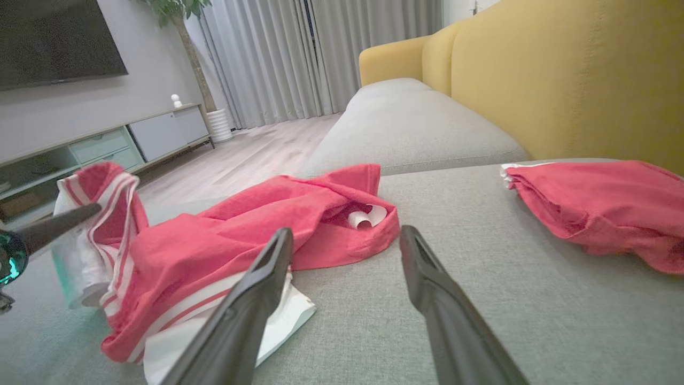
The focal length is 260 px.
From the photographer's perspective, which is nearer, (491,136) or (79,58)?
(491,136)

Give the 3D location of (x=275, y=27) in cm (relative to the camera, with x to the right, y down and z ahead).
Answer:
(-84.4, -235.4, 327.0)

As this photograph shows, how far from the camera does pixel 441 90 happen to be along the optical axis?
1602 millimetres

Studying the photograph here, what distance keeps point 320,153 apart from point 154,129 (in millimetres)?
2221

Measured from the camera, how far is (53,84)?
1755mm

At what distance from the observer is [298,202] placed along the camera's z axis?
269 millimetres

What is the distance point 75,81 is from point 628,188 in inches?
120.03

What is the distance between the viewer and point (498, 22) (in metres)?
0.752

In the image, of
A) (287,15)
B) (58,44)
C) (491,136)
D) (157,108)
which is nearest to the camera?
(491,136)

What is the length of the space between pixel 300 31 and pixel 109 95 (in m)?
2.221

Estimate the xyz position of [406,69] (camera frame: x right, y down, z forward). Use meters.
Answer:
(0.609, -1.367, 2.485)

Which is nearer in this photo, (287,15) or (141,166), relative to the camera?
(141,166)

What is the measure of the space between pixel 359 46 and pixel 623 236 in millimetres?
3724

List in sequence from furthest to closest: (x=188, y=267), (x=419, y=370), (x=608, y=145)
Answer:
(x=608, y=145) → (x=188, y=267) → (x=419, y=370)

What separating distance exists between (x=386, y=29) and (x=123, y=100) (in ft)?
9.505

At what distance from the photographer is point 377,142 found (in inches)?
26.96

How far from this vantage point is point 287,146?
2.453 m

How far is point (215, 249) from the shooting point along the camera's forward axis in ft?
0.752

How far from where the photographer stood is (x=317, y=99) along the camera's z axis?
3.626 m

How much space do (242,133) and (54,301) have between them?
3.627 meters

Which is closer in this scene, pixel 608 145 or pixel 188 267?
pixel 188 267

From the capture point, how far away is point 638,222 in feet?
0.597

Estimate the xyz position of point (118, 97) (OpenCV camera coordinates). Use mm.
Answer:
(-2002, -1036, 2275)
